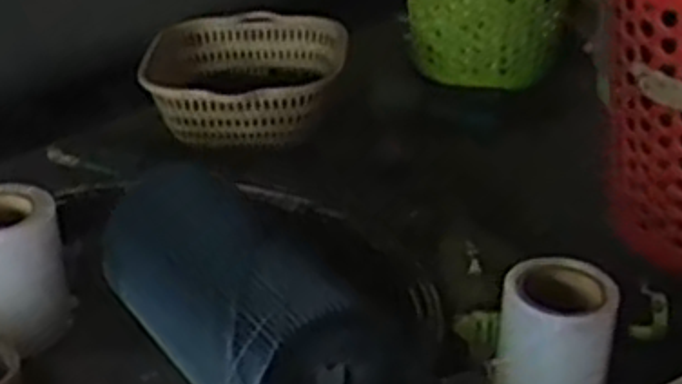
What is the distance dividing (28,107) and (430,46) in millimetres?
874

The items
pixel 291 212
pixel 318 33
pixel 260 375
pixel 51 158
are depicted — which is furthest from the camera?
pixel 318 33

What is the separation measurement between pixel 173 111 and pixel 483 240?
1.165 ft

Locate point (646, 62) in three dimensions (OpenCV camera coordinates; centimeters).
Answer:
(22.9, -9.7, 83.9)

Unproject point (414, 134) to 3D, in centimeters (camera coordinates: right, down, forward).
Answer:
(7.9, -6.2, 119.1)

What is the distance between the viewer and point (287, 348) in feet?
2.171

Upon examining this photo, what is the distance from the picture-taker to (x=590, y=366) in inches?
28.34

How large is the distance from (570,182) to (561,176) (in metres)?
0.013

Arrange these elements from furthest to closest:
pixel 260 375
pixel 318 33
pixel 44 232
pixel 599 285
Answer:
pixel 318 33, pixel 44 232, pixel 599 285, pixel 260 375

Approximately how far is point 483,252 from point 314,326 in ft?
0.869

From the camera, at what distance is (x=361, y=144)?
3.599ft

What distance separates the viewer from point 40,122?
73.29 inches

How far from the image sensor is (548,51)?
1288mm

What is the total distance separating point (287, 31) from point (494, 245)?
1.423ft

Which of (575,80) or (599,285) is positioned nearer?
(599,285)

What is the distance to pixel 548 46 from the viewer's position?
4.216ft

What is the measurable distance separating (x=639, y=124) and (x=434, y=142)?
347 mm

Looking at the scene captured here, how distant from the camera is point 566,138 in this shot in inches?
43.93

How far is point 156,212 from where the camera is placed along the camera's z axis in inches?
33.22

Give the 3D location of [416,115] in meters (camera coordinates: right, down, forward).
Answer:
(0.081, -0.084, 1.200)

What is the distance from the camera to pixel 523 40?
1241 mm

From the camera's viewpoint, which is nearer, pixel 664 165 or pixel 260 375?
pixel 260 375
